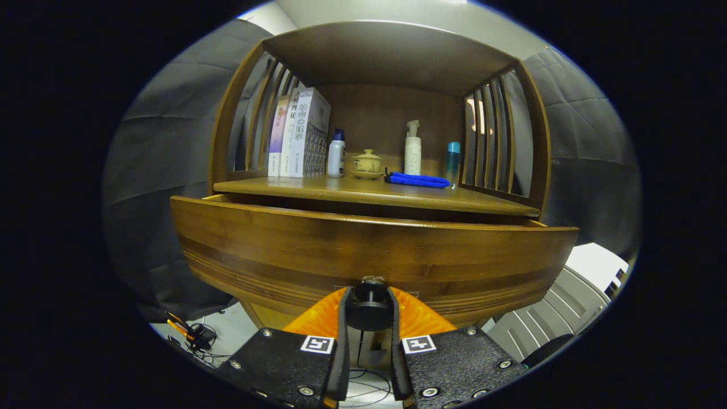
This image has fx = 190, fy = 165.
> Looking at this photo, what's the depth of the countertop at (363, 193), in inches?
From the lens, the countertop at (363, 193) is about 8.7 in away.
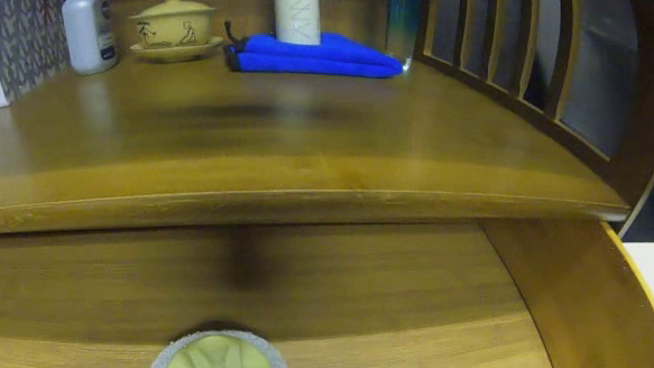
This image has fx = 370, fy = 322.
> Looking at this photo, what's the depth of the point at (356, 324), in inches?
From the lens, the point at (356, 324) is about 8.3 in away.
